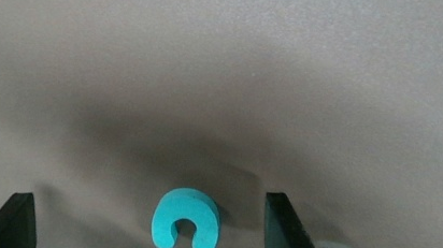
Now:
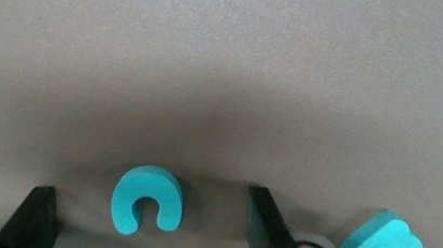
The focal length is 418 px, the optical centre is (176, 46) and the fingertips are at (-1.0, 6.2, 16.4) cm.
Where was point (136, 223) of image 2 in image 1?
[173, 241]
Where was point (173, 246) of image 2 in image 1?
out of view
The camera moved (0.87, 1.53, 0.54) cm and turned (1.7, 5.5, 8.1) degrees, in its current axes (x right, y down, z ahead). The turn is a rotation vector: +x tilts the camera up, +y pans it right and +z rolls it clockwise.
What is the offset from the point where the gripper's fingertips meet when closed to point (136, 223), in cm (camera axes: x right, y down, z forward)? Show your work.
In image 1: (173, 241)
Lens distortion: small
Without the rotation = (173, 241) rotated by (-1.7, -5.5, -8.1) degrees = (161, 258)
Disparity in y = 258 − 223 = 35 px
Pixels from centre = 258 − 46 = 212 px
Depth = (focal length × move down − pixels from centre × move ahead) ÷ disparity = (418 × 1.53 − 212 × 0.54) ÷ 35 = (639.54 − 114.48) ÷ 35 = 525.06 ÷ 35 = 15.0 cm
Right of the camera = (x − centre x) × depth ÷ focal length = (136 − 176) × 15.0 ÷ 418 = -1.4 cm
Down from the camera = (y − centre y) × depth ÷ focal length = (223 − 46) × 15.0 ÷ 418 = 6.4 cm
Offset = (right, down, depth) − fingertips = (-1.4, 6.4, 15.0) − (-1.0, 6.2, 16.4) = (-0.4, 0.2, -1.4) cm
Would the fingertips close on that exact spot? yes
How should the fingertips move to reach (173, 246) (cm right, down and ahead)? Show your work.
In image 1: out of view, so can't triangulate
Estimated depth ≈ 15.0 cm
Right of the camera = (x − centre x) × depth ÷ focal length = (173 − 176) × 15.0 ÷ 418 = -0.1 cm
Down from the camera = (y − centre y) × depth ÷ focal length = (246 − 46) × 15.0 ÷ 418 = 7.2 cm
Offset = (right, down, depth) − fingertips = (-0.1, 7.2, 15.0) − (-1.0, 6.2, 16.4) = (0.9, 1.0, -1.4) cm
Would the fingertips close on that exact spot? yes
